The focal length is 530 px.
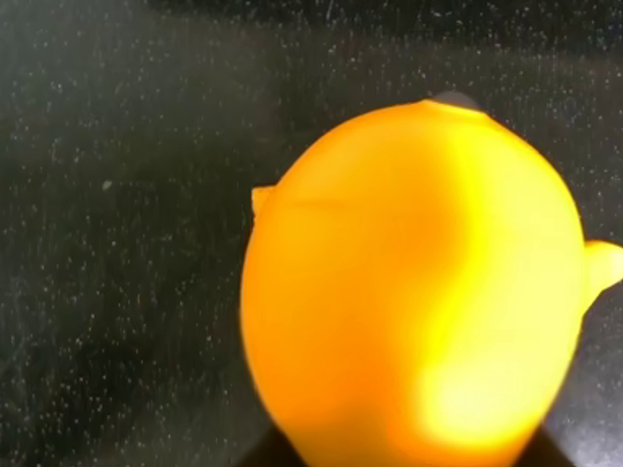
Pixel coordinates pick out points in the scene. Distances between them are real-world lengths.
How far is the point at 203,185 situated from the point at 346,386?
169mm

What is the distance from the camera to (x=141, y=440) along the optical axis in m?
0.203

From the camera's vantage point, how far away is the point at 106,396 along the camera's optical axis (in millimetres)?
210

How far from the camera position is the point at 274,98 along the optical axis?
0.741 feet

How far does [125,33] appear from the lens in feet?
0.820

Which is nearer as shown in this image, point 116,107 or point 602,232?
point 602,232

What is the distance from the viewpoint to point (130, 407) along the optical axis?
207 mm

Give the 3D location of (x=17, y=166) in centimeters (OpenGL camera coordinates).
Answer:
(-12.7, 2.9, -24.5)

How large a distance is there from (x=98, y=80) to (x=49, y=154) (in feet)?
0.128

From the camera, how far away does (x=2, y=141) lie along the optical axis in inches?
9.82

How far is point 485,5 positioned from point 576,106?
0.191 ft

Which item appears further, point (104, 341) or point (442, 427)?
point (104, 341)

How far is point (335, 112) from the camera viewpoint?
0.218 meters

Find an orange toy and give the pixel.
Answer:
[411,302]

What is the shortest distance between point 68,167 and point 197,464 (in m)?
0.135

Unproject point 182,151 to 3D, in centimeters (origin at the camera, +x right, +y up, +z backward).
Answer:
(-5.3, 3.4, -22.9)

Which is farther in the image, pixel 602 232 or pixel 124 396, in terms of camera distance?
pixel 124 396

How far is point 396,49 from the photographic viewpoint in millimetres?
219
